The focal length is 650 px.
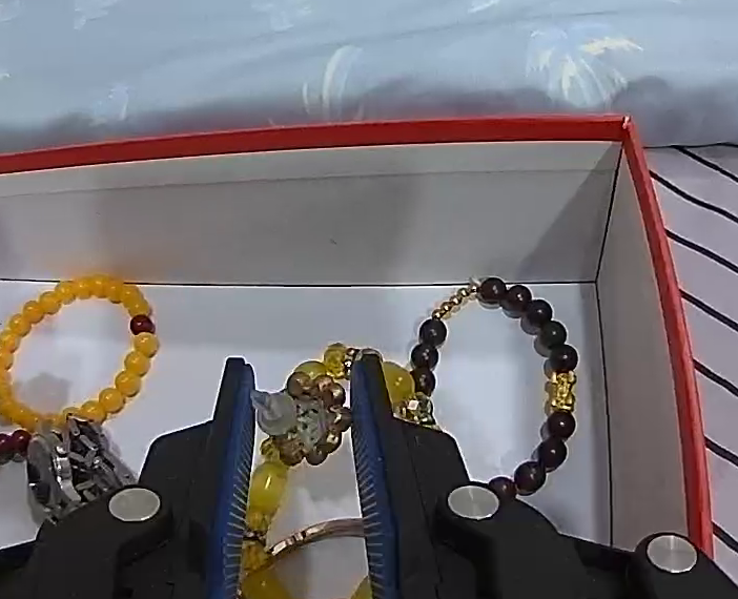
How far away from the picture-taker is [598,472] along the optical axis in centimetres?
15.9

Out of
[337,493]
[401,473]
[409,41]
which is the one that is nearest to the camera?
[401,473]

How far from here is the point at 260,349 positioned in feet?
0.645

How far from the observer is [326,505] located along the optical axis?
0.546ft

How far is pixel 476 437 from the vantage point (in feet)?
0.558

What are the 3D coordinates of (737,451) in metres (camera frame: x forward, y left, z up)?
(0.153, -0.100, -0.043)

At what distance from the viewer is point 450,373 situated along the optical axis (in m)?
0.181

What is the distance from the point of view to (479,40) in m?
0.209

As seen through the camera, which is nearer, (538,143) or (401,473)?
(401,473)

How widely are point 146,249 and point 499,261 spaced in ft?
0.360

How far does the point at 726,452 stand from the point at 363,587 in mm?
101

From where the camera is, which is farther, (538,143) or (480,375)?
(480,375)

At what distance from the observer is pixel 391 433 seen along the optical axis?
10.0 centimetres

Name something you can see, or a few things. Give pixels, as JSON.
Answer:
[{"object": "beige charm", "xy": [307, 420]}]

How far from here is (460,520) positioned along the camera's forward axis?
7.9cm

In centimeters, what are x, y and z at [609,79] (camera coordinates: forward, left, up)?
(19.4, -8.0, 6.9)

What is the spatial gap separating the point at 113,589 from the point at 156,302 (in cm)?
15.6

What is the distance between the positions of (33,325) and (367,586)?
0.150 metres
